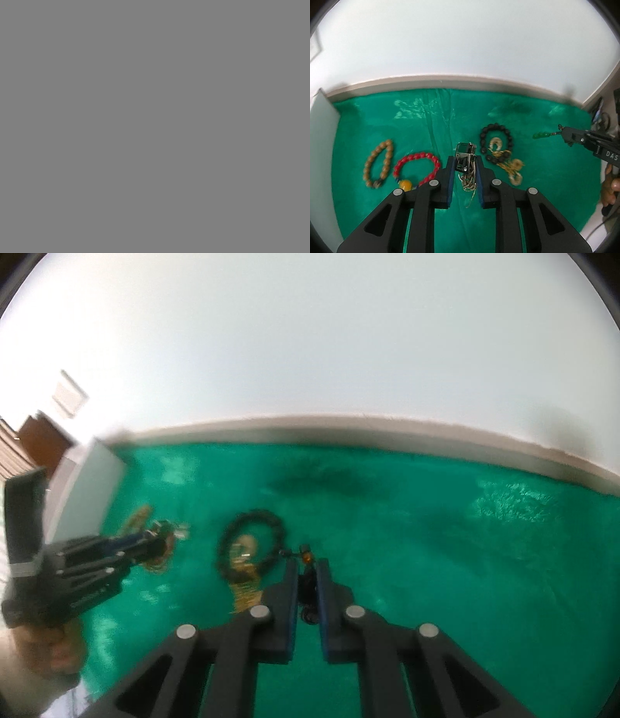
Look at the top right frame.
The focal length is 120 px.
The green cloth at (426, 120) vs the shiny silver clasp at (465, 156), which is nearer the lens? Of the shiny silver clasp at (465, 156) and the green cloth at (426, 120), the one nearer the lens is the shiny silver clasp.
distance camera the point at (445, 217)
Report lengths in cm. In camera coordinates, the point at (445, 217) has a depth of 13.5 cm.
distance camera the point at (456, 163)
Report lengths in cm. By my estimate, the point at (456, 163) is 11.4 cm from the camera.
closer to camera: the point at (369, 169) or the point at (527, 127)? Of the point at (369, 169) and the point at (527, 127), the shallower in depth is the point at (369, 169).
Q: distance between the point at (527, 127) and the green cloth at (426, 120)? Report lengths in cm. A straight line from the point at (527, 127) to the green cloth at (426, 120) would be 19.8 cm long.
